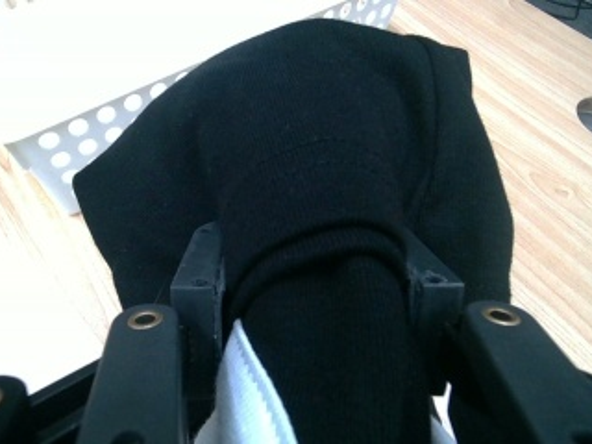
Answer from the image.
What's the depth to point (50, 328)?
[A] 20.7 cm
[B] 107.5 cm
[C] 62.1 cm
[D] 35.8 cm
[A] 20.7 cm
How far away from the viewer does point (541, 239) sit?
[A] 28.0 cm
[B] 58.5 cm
[A] 28.0 cm
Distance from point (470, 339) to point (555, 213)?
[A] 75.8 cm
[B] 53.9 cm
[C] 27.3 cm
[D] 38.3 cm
[C] 27.3 cm
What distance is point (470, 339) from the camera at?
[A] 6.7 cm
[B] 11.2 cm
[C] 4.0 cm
[A] 6.7 cm
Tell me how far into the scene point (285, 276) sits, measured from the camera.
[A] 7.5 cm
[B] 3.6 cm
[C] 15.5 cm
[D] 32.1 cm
[A] 7.5 cm
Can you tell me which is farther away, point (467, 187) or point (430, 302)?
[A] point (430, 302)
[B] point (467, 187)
[B] point (467, 187)
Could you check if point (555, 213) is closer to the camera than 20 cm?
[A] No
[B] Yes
[A] No
